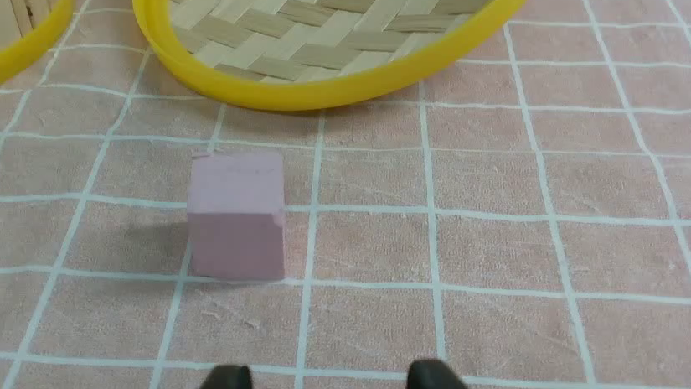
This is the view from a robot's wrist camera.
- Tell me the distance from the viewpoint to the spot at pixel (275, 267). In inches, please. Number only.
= 11.1
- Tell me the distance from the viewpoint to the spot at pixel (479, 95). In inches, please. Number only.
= 15.0
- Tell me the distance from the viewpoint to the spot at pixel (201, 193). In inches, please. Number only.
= 10.7
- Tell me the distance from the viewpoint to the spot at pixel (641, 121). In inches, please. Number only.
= 14.5
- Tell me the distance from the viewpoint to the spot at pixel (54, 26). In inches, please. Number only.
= 16.0
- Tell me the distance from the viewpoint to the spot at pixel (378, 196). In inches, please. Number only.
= 12.8
